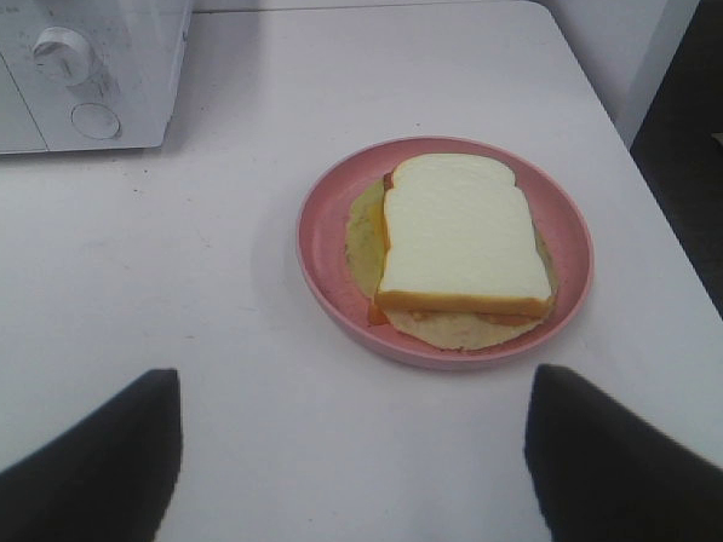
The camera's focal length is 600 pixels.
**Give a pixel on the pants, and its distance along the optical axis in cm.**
I'd need a view that shows the pants, and this one doesn't.

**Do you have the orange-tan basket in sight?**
no

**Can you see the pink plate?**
yes

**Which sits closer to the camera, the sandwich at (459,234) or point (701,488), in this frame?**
Point (701,488), it seems.

